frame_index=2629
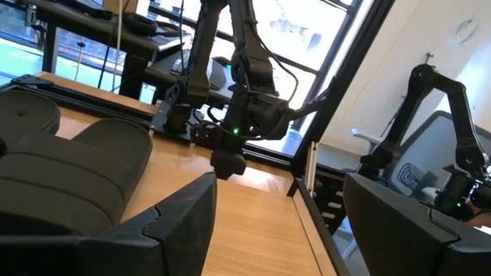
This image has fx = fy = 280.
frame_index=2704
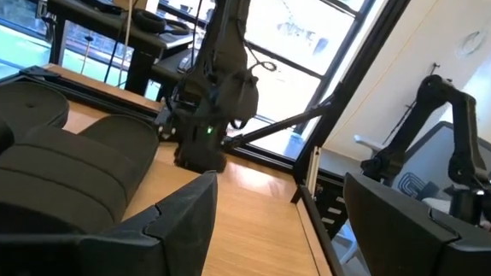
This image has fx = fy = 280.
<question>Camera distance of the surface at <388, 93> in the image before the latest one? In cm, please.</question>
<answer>338 cm</answer>
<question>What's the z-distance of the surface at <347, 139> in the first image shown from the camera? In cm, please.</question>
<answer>361 cm</answer>
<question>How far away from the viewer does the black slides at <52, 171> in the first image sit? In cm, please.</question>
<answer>20 cm</answer>
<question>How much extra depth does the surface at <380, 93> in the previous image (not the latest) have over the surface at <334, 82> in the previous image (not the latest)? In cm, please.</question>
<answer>266 cm</answer>
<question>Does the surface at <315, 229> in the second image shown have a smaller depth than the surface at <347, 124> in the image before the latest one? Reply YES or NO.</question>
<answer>YES</answer>
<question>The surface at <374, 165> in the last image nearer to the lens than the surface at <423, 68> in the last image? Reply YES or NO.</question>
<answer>YES</answer>
